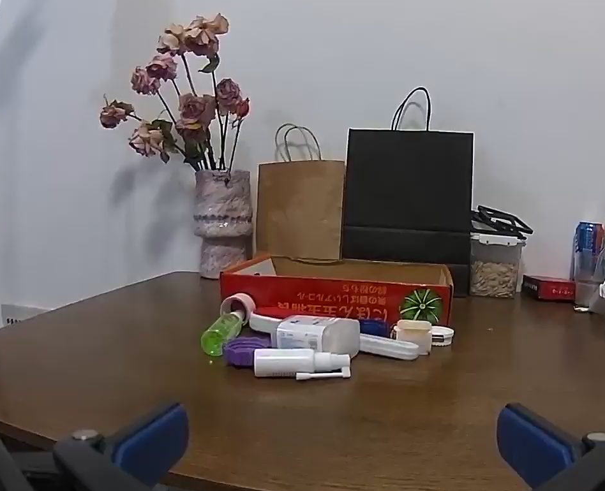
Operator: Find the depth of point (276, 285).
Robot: 662 millimeters
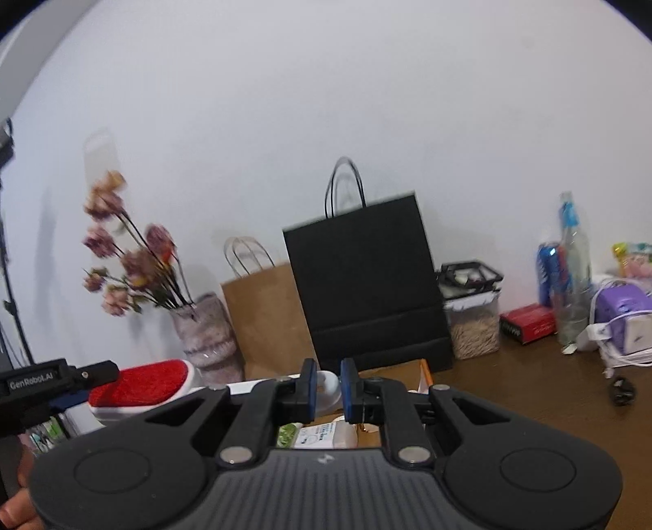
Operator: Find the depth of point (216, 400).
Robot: 81 millimeters
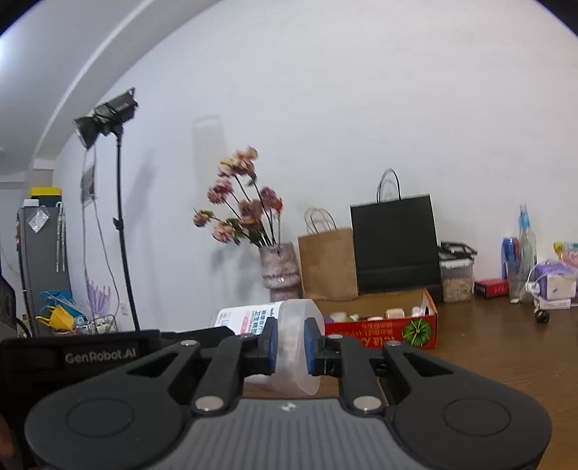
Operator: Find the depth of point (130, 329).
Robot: 1597 millimeters
